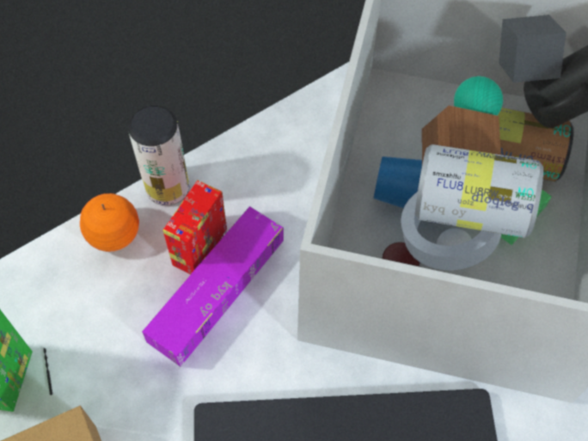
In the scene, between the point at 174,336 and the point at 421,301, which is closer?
the point at 421,301

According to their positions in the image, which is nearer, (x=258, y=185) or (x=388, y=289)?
(x=388, y=289)

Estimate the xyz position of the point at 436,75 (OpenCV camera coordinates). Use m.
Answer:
(0.184, -0.188, 1.085)

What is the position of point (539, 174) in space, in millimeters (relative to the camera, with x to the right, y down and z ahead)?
(225, -42, 767)

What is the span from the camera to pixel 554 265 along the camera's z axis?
3.163ft

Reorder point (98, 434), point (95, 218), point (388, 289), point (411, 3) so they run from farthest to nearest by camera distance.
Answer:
point (411, 3)
point (95, 218)
point (98, 434)
point (388, 289)

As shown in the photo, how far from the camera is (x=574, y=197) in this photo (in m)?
1.009

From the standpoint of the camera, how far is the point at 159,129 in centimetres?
89.3

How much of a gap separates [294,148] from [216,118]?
977 millimetres

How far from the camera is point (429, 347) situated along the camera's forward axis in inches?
33.44

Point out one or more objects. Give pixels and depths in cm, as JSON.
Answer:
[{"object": "mug", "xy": [575, 87], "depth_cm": 90.0}, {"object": "box", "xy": [195, 227], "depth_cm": 88.9}, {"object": "can", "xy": [159, 154], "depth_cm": 90.3}, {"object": "ball", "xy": [479, 95], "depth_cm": 86.9}]

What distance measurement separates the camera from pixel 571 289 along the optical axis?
95.0 centimetres

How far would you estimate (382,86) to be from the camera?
108.8 centimetres

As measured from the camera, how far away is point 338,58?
2.081m

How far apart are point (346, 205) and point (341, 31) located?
121.7cm

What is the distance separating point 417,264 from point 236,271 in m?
0.202

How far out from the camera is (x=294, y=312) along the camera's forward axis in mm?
936

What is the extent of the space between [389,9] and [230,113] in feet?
3.379
